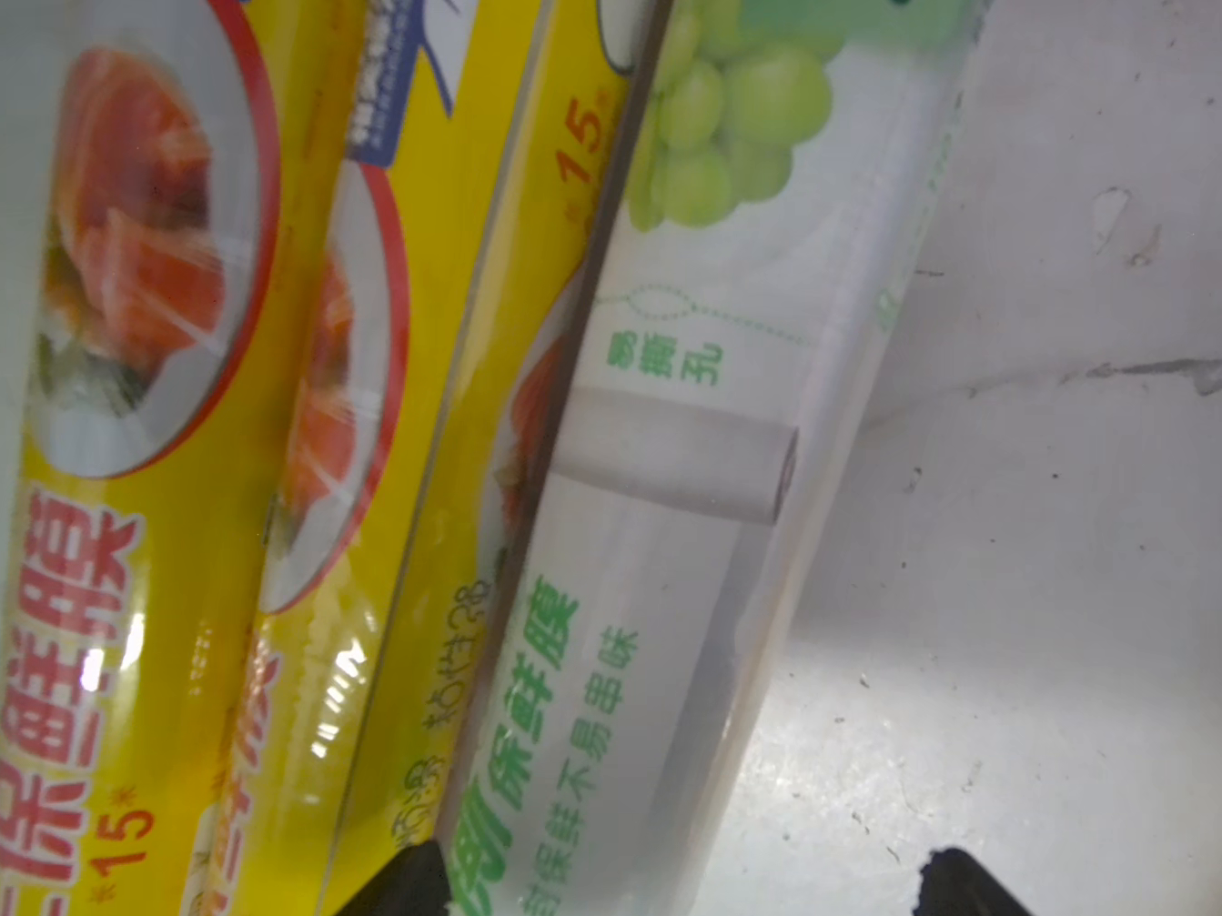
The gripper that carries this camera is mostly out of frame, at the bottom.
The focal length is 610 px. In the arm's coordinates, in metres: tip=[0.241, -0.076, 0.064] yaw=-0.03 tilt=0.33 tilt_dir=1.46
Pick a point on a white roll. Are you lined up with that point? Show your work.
White roll: at (661, 564)
Going straight down, the gripper lands at: (693, 869)
Error right in the picture ≈ -0.004 m
Error up in the picture ≈ 0.047 m
Picture right, in the arm's axes = (cos(yaw), sin(yaw)) = (cos(-0.03), sin(-0.03)) = (1.000, -0.030)
Picture up, in the arm's axes = (-sin(yaw), cos(yaw)) = (0.030, 1.000)
Move = error right × picture right + error up × picture up = -0.004 × (1.000, -0.030) + 0.047 × (0.030, 1.000) = (-0.003, 0.047) m
New position = tip + move = (0.241, -0.076) + (-0.003, 0.047) = (0.238, -0.029) m
Distance to move = √((-0.003)² + 0.047²) = 0.047 m
Lined up (within 0.02 m)? 0.047 ≥ 0.02, so no
